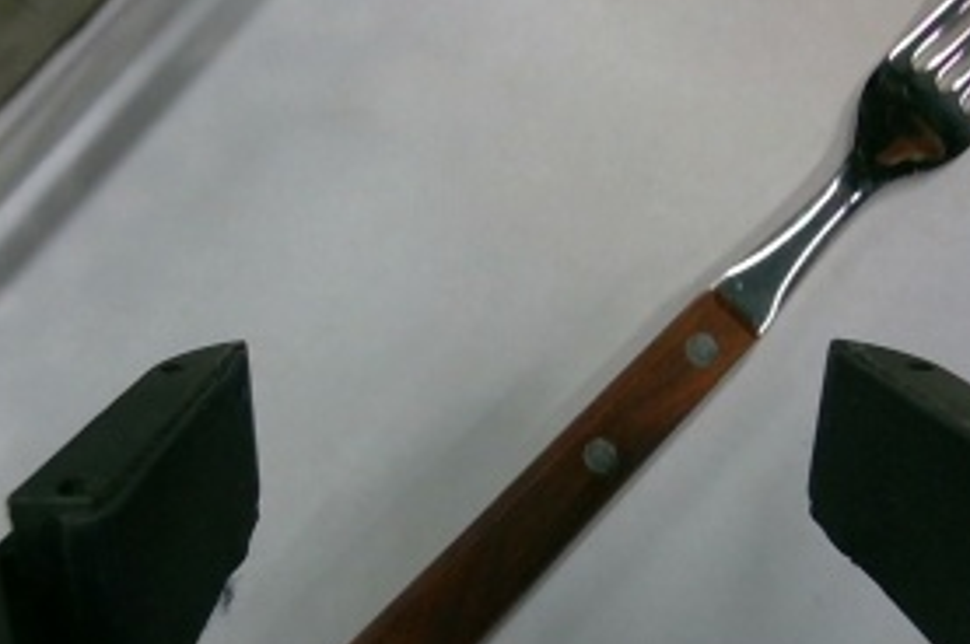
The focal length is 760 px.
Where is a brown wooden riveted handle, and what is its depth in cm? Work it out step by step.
Position in the image: (418, 642)
Opposite edges: (514, 479), (574, 538)
Size in pixels = √((574 − 514)² + (538 − 479)²) = 84 px
Actual size ≈ 1.5 cm
Distance = focal length × actual size / size in pixels = 760 × 1.5 / 84 = 13.6 cm
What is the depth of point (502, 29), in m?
0.158
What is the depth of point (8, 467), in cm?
14.5
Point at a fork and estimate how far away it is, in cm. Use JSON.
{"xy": [947, 82], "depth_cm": 15.4}
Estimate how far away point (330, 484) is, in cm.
14.4
